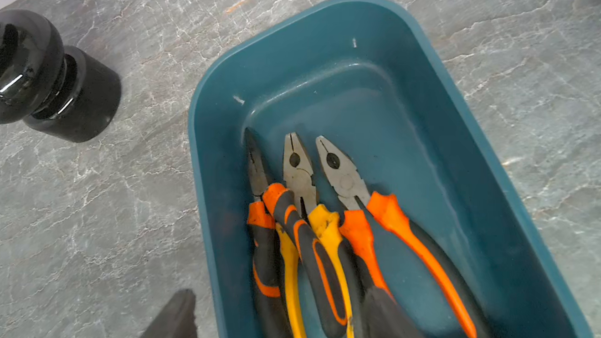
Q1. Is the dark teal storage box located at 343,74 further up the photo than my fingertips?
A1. Yes.

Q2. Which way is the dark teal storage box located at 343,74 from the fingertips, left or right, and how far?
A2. Right 6.0 cm.

